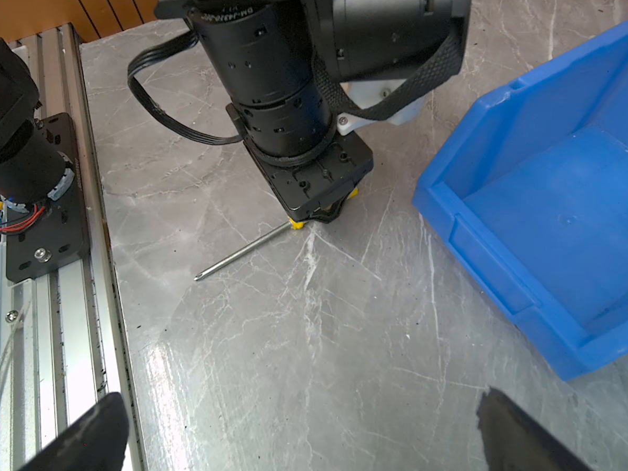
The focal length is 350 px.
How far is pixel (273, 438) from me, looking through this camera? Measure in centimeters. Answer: 25.1 centimeters.
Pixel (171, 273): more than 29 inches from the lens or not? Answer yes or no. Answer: No.
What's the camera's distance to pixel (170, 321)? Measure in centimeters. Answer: 29.1 centimeters.
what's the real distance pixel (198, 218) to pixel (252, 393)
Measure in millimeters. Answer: 157 millimeters.
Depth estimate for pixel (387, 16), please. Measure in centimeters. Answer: 13.7 centimeters.
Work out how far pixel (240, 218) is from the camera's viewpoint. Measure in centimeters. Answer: 33.5 centimeters.
